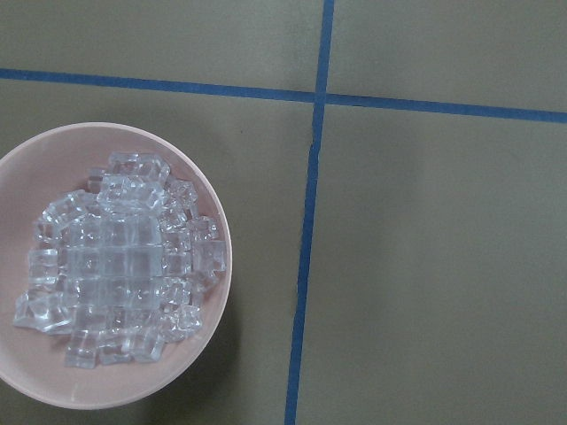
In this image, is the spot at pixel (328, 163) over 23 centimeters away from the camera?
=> Yep.
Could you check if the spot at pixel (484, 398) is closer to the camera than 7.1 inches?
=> Nope.
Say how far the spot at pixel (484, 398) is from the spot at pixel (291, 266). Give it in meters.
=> 0.209 meters.
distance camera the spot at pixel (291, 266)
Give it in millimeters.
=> 381 millimeters.
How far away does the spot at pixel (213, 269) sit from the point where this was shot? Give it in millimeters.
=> 323 millimeters.
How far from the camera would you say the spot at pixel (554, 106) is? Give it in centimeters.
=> 38.5 centimeters.
